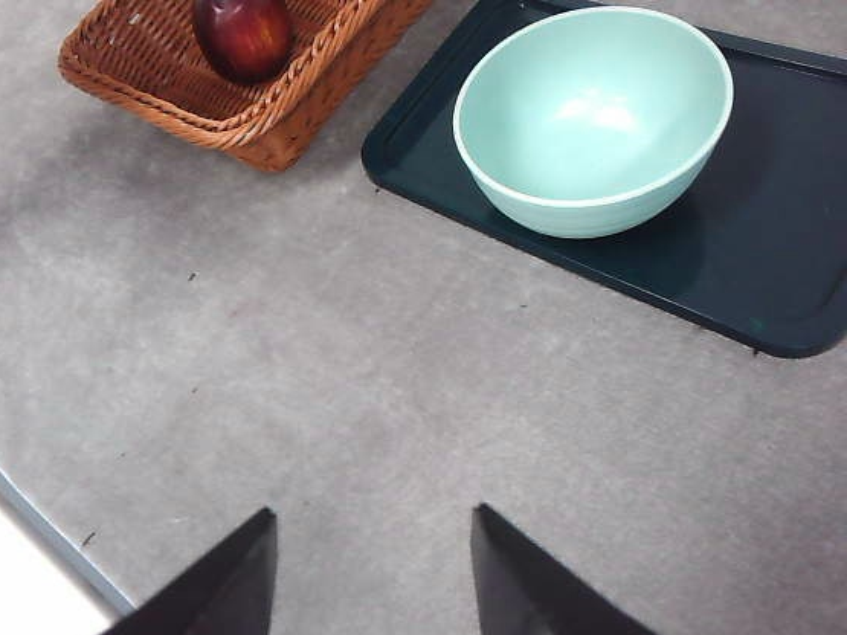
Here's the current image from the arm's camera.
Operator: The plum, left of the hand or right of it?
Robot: left
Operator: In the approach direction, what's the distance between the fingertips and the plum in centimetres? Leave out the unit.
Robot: 36.3
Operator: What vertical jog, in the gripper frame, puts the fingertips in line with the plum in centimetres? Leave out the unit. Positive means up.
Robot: 10.7
